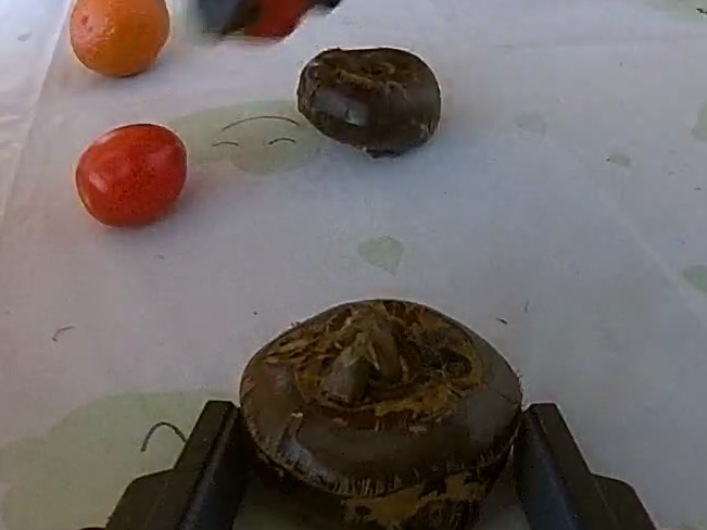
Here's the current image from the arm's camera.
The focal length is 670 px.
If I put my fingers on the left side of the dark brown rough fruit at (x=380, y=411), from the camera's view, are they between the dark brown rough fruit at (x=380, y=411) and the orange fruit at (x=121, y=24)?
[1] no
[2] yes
[2]
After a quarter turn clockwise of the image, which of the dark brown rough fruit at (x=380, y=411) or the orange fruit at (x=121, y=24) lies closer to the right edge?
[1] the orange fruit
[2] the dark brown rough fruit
[1]
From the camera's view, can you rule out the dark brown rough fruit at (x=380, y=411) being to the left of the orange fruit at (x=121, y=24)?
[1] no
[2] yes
[2]
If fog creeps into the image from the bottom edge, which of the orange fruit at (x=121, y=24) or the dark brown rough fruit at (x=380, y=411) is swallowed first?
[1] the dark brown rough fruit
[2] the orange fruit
[1]
